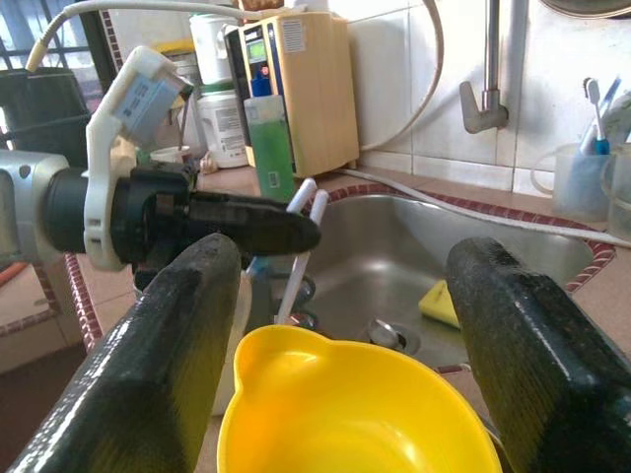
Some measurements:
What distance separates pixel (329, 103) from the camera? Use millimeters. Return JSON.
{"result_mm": 725}
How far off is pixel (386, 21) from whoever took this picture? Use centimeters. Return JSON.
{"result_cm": 67.7}
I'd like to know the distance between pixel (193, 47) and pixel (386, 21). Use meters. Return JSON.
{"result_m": 0.559}
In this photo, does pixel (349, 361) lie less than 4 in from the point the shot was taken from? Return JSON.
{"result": false}
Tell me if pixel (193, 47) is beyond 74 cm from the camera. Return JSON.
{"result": true}
